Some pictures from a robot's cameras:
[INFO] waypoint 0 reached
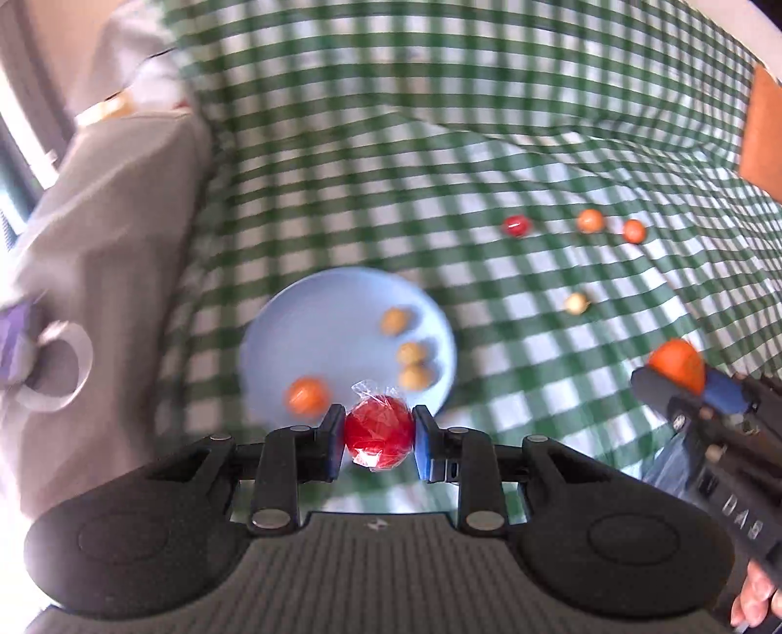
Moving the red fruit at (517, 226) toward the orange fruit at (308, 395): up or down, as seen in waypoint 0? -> down
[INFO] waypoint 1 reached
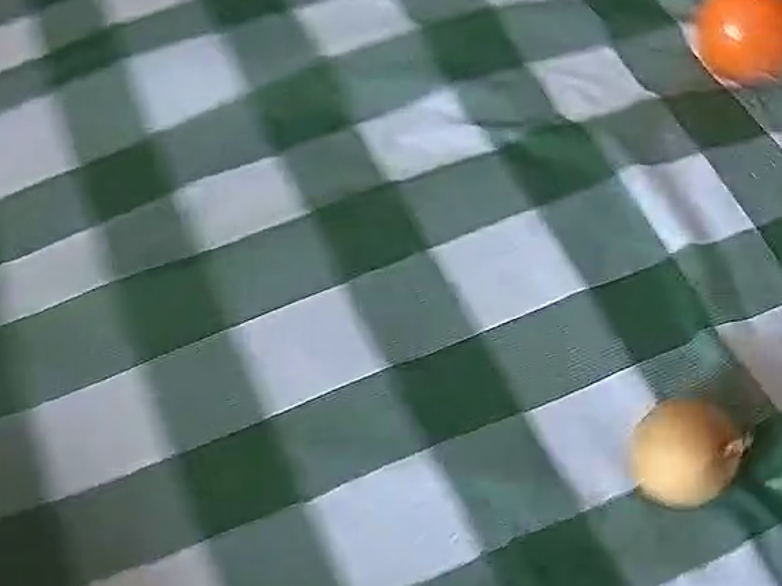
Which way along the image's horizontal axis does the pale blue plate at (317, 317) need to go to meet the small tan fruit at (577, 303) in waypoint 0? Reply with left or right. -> right
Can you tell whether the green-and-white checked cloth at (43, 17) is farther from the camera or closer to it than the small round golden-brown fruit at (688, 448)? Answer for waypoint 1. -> farther
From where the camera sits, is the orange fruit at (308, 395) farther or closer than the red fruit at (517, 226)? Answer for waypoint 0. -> closer
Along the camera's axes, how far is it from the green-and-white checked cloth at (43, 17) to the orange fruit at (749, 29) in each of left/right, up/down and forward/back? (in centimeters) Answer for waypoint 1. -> right by 24.8, down by 2.2, back by 3.1
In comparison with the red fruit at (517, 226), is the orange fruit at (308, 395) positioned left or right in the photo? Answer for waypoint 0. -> left
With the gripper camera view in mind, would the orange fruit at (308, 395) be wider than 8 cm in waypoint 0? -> No
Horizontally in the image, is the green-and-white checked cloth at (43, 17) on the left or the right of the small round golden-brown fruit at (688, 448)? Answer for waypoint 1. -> left
